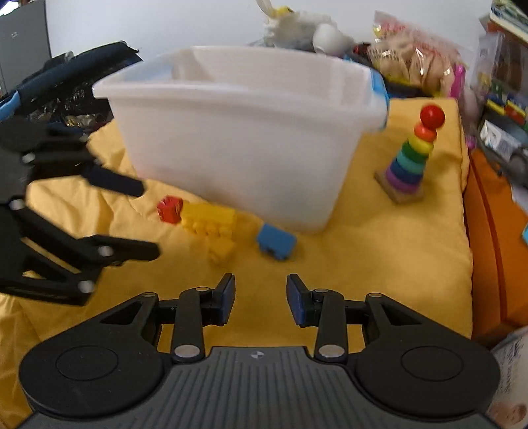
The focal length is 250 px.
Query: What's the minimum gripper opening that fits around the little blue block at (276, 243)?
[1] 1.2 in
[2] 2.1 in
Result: 1
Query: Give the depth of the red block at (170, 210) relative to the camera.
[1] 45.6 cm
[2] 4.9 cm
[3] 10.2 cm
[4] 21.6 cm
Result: 4
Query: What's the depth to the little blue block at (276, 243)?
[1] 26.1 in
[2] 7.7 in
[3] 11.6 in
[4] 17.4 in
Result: 2
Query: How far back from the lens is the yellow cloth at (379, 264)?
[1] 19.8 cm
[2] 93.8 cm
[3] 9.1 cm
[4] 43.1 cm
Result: 1
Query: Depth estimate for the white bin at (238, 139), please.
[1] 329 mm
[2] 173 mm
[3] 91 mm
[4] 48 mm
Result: 2
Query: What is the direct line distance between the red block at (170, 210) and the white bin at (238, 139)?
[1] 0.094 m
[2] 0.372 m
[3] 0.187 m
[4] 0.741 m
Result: 1
